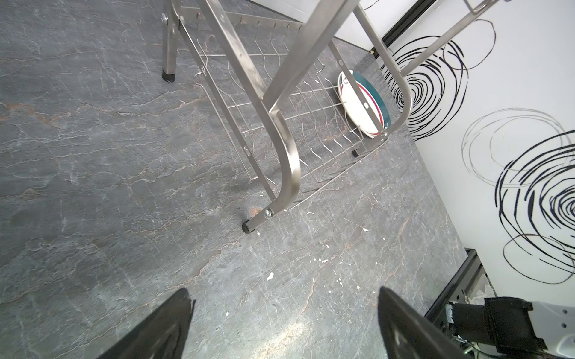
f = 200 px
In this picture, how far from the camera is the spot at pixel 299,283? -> 286 millimetres
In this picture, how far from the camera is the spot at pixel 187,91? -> 293 millimetres
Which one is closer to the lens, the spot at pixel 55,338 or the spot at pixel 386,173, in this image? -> The spot at pixel 55,338
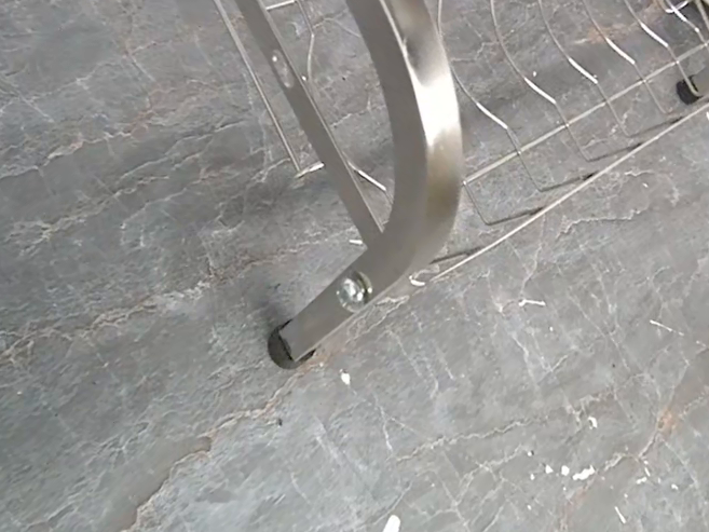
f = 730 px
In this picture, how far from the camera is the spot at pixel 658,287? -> 375 millimetres
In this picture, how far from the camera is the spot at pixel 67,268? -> 260 millimetres
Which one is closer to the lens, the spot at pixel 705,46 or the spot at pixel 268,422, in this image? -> The spot at pixel 268,422
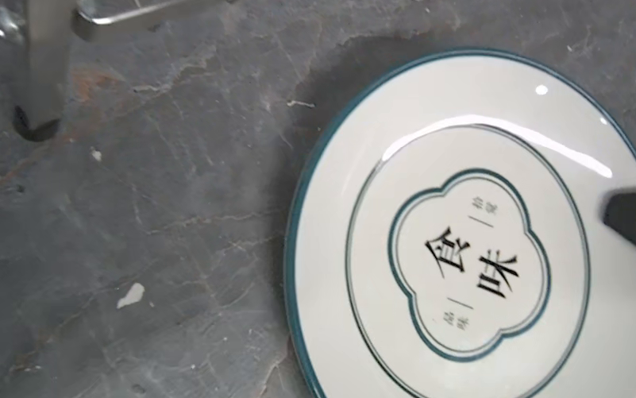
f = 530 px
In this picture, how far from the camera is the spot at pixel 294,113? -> 261 millimetres
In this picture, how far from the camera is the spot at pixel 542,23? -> 382 millimetres
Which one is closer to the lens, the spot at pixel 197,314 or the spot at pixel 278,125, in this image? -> The spot at pixel 197,314
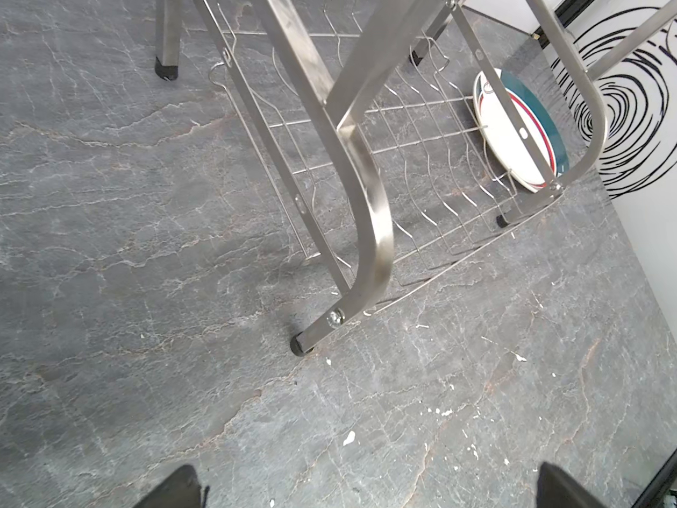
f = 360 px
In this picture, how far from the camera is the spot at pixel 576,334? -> 432 millimetres
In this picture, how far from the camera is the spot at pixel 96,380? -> 213 millimetres
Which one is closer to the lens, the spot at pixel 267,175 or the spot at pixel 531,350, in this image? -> The spot at pixel 267,175
